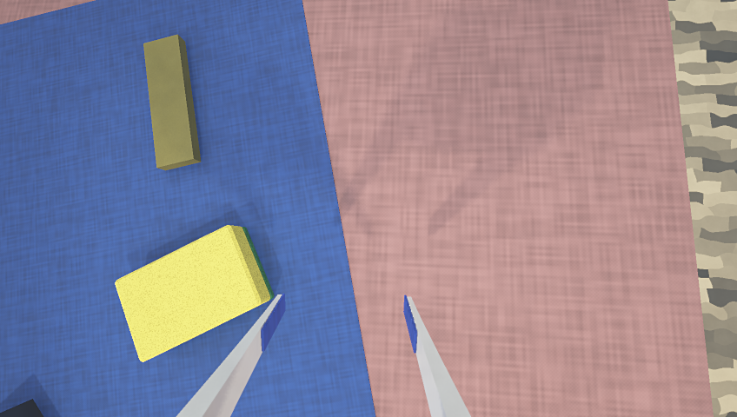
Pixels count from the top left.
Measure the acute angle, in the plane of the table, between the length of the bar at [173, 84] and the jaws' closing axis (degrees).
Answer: 77°.
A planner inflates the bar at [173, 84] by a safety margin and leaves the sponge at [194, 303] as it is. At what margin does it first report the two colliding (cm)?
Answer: 7.0 cm.
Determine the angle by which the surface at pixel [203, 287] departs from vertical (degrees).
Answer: 90°.
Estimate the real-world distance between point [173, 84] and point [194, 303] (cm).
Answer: 18.9 cm.
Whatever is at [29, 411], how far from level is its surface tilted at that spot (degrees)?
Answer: 90°.
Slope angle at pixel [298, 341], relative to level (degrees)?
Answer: 0°.
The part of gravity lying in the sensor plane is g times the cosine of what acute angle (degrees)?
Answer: 82°.
